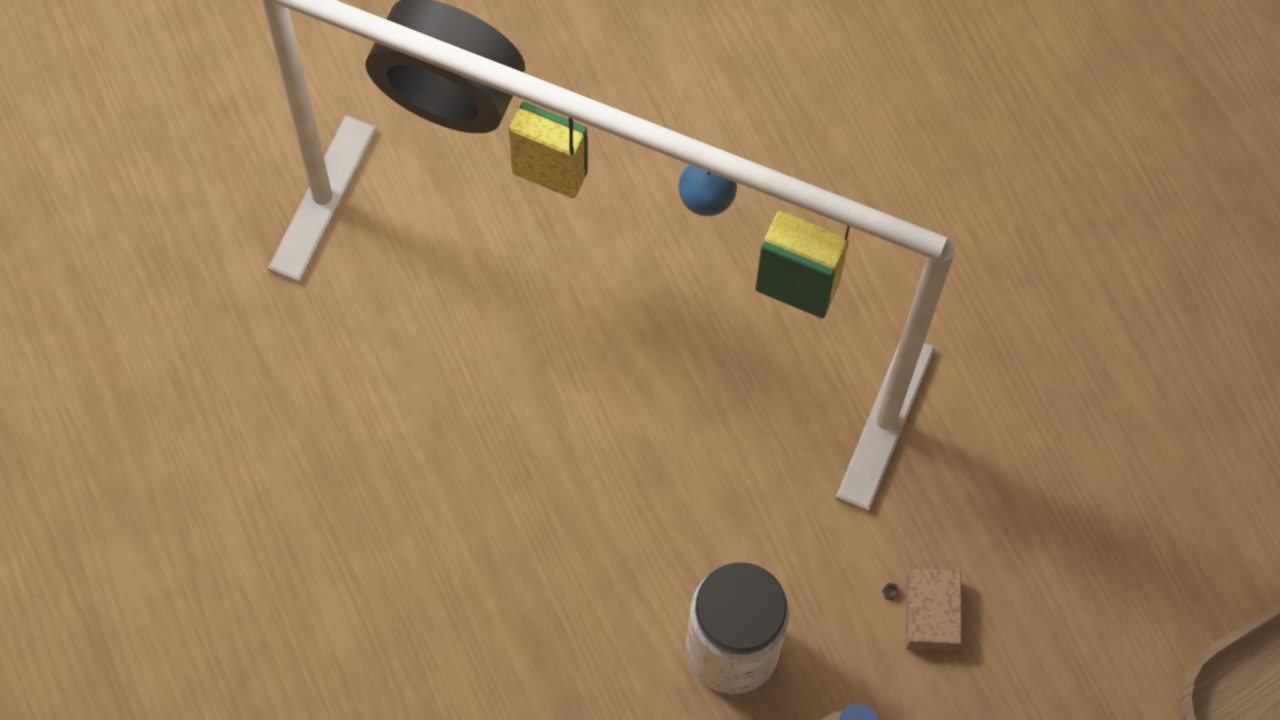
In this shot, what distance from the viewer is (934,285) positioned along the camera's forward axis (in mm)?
1902

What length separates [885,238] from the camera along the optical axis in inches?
73.27

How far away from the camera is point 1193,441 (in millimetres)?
2230

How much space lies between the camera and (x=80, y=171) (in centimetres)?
230.0

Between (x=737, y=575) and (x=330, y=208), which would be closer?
(x=737, y=575)

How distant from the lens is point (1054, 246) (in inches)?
90.15

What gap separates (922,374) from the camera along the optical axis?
7.333ft

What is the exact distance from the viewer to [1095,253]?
90.09 inches

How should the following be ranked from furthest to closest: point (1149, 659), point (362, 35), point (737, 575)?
point (1149, 659) > point (737, 575) > point (362, 35)

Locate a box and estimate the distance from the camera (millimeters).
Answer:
[933,610], 2147 millimeters

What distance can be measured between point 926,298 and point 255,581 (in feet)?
2.075

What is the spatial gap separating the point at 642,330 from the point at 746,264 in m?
0.111

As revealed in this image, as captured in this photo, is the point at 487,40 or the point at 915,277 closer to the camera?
the point at 487,40

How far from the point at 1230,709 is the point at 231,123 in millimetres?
1003

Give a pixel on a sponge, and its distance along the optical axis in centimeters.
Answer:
(548,150), 198.3 centimeters

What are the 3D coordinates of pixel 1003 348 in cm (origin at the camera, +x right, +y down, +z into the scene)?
(31.6, -1.0, 225.6)

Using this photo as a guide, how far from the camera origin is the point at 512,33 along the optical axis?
235.3 centimetres

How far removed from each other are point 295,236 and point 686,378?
364 millimetres

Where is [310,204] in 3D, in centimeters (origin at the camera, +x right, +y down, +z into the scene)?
(-28.9, -13.6, 227.9)
